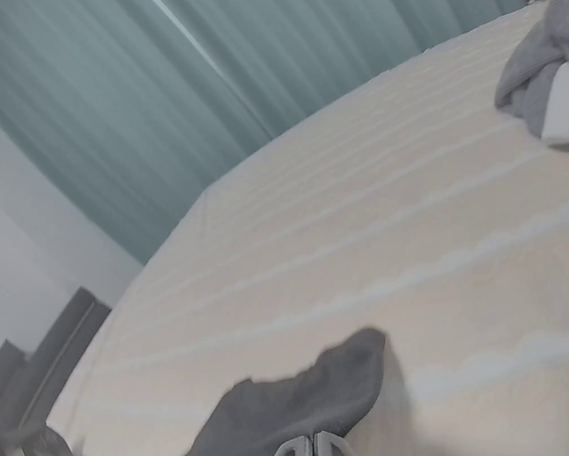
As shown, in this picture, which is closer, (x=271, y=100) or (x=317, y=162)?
(x=317, y=162)

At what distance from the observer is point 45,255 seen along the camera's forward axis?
1.790 meters

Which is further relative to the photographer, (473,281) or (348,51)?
(348,51)

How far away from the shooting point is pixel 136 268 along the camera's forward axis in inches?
93.57

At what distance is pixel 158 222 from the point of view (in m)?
2.041

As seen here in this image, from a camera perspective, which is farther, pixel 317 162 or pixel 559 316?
pixel 317 162

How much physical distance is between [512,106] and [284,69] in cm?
118.3

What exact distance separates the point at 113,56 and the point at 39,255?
142.3 centimetres

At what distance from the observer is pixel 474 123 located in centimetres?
28.9

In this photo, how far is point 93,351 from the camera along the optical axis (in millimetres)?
660

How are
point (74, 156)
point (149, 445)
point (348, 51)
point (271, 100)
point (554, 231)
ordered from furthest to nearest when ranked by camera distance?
point (74, 156) > point (271, 100) > point (348, 51) > point (149, 445) > point (554, 231)

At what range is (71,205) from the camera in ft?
6.765

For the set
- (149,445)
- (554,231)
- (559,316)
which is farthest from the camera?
(149,445)

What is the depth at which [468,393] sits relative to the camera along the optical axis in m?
0.103

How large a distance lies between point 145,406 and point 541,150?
1.574 feet

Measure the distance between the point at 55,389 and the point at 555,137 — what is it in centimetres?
233.1

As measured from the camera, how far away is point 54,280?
1.802 metres

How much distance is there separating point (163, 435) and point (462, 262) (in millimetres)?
299

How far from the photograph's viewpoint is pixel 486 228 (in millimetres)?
170

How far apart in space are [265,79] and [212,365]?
1.323 m

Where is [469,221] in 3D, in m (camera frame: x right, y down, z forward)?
(0.130, -0.009, 0.185)

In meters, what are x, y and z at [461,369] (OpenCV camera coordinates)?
(0.086, 0.065, 0.114)

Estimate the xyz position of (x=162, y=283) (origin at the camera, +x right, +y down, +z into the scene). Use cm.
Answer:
(-28.3, 12.0, 64.0)
